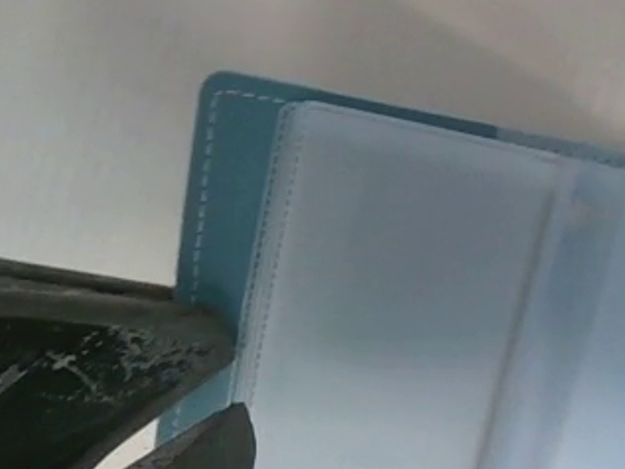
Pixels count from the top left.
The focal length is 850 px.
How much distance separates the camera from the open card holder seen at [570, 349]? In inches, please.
Looks like 7.0 inches.

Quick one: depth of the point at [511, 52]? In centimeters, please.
I'd say 18.3 centimeters.

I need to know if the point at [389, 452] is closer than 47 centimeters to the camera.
yes

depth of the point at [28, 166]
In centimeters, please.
Around 23.4 centimeters.

